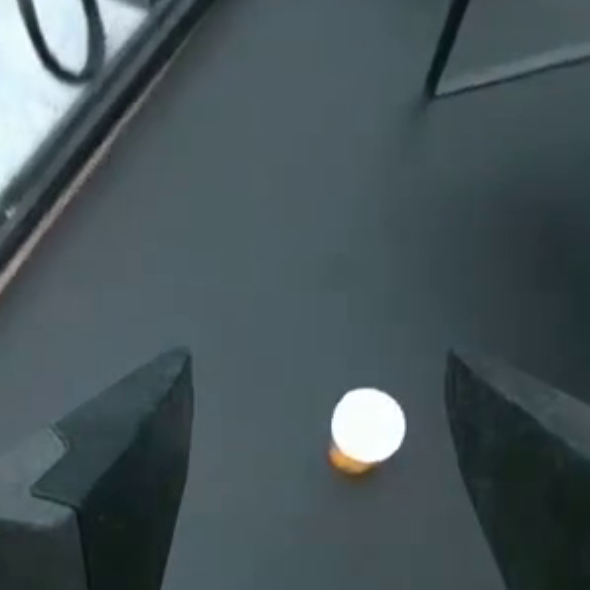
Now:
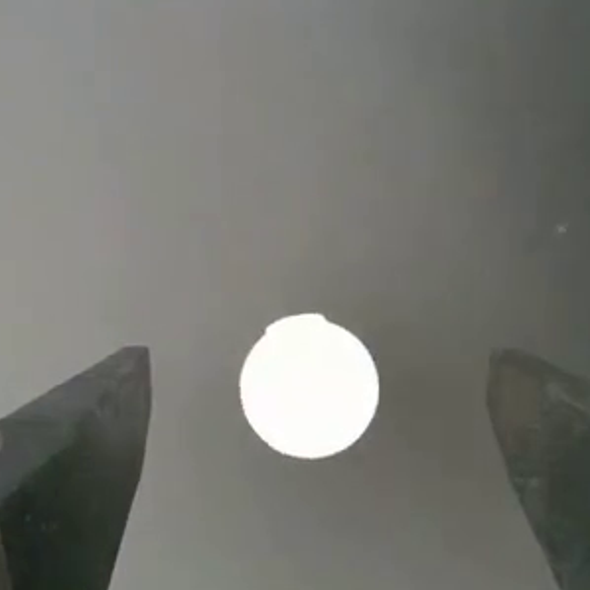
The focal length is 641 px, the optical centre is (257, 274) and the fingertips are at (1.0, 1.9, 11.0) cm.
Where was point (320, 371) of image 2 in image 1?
[374, 418]
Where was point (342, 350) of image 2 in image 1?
[386, 407]
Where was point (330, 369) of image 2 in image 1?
[377, 418]
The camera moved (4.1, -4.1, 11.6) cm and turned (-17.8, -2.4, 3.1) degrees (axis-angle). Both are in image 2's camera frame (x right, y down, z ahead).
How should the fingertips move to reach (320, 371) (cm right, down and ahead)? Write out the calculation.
Same point in image 1: (374, 418)
Lens distortion: small
Corrected for the turn = (374, 418) rotated by (17.8, 2.4, -3.1) degrees = (402, 210)
Disparity in y = 210 - 371 = -161 px
Pixels from centre = 210 - 274 = -64 px
Depth = (focal length * move down - pixels from centre * move ahead) / disparity = (641 * (-4.1) - (-64) * 11.6) / (-161) = (-2628.1 - (-742.4)) / (-161) = -1885.7 / (-161) = 11.7 cm
Right of the camera = (x - centre x) * depth / focal length = (320 - 257) * 11.7 / 641 = 1.1 cm
Down from the camera = (y - centre y) * depth / focal length = (371 - 274) * 11.7 / 641 = 1.8 cm
From the fingertips = (right, down, depth) - fingertips = (1.1, 1.8, 11.7) - (1.0, 1.9, 11.0) = (0.1, -0.1, 0.7) cm
Between the fingers? maybe
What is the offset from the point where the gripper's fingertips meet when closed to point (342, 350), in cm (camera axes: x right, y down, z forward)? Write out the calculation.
Same point in image 1: (386, 407)
Lens distortion: small
Corrected for the turn = (386, 407) rotated by (17.8, 2.4, -3.1) degrees = (414, 198)
Disparity in y = 198 - 350 = -152 px
Pixels from centre = 198 - 274 = -76 px
Depth = (focal length * move down - pixels from centre * move ahead) / disparity = (641 * (-4.1) - (-76) * 11.6) / (-152) = (-2628.1 - (-881.6)) / (-152) = -1746.5 / (-152) = 11.5 cm
Right of the camera = (x - centre x) * depth / focal length = (342 - 257) * 11.5 / 641 = 1.5 cm
Down from the camera = (y - centre y) * depth / focal length = (350 - 274) * 11.5 / 641 = 1.4 cm
From the fingertips = (right, down, depth) - fingertips = (1.5, 1.4, 11.5) - (1.0, 1.9, 11.0) = (0.5, -0.5, 0.5) cm
Between the fingers? maybe
